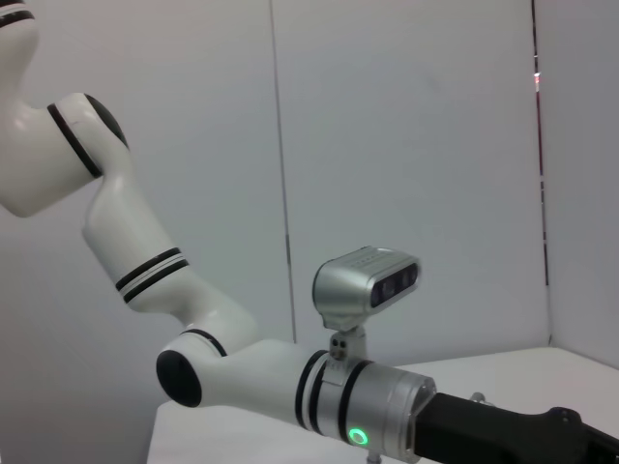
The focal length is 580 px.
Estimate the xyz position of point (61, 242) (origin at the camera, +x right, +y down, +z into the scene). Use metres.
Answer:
(-0.338, 0.012, 0.785)

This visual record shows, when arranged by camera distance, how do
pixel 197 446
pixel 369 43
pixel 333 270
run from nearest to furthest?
pixel 333 270
pixel 197 446
pixel 369 43

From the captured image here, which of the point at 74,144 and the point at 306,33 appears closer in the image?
the point at 74,144

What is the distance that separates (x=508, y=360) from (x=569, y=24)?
1.606ft

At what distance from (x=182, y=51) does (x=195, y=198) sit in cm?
20.0

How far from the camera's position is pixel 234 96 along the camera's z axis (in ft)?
2.69

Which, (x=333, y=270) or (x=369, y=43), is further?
(x=369, y=43)

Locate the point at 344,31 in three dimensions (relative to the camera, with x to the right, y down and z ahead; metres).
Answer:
(0.041, -0.288, 0.839)

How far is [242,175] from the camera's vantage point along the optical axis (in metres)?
0.83

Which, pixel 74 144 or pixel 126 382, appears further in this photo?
pixel 126 382

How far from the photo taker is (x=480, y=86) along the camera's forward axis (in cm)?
88.0

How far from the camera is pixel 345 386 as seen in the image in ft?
1.42

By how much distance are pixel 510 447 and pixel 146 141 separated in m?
0.61

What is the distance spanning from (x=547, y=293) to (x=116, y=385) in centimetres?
66.0

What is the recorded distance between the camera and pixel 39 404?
0.80 meters

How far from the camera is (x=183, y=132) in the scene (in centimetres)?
81.0

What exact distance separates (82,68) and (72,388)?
1.411ft

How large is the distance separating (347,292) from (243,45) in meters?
0.51

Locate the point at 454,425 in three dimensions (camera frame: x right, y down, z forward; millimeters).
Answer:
(93, 131, 400)

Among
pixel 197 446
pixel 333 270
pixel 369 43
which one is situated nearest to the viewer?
pixel 333 270

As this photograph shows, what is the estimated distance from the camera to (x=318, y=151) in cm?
84.7

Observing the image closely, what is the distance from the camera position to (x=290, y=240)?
2.793 ft

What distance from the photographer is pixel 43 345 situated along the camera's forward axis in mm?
792
